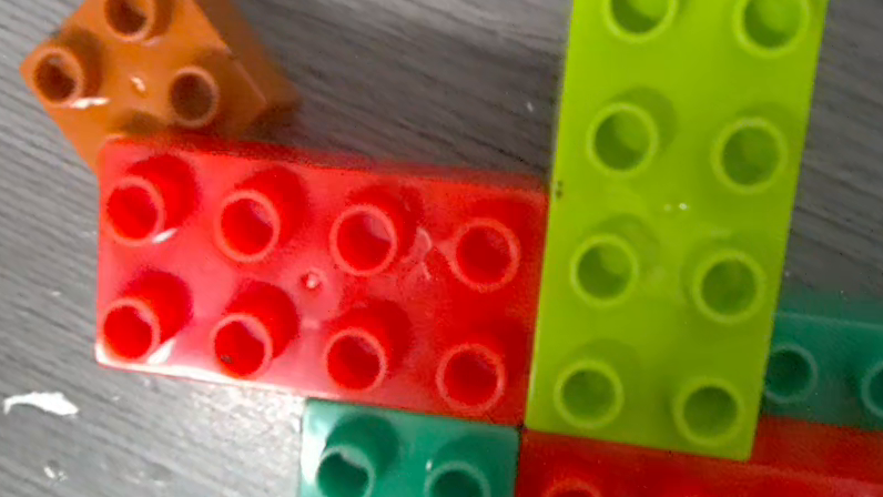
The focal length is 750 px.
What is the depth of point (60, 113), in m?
0.127
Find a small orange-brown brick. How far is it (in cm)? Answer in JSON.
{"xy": [153, 48], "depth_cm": 12.3}
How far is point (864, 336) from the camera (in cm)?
11.4
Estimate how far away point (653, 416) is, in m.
0.099
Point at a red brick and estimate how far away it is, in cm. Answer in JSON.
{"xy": [317, 280], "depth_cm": 10.8}
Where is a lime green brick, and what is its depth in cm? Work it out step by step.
Pixel: (680, 200)
Opposite edges: (551, 178), (791, 211)
Size in the image = sqrt((791 - 551)**2 + (211 - 178)**2) = 242 px
Real size ~ 3.0 cm
Depth = focal length * real size / size in the image = 750 * 3.0 / 242 = 9.3 cm
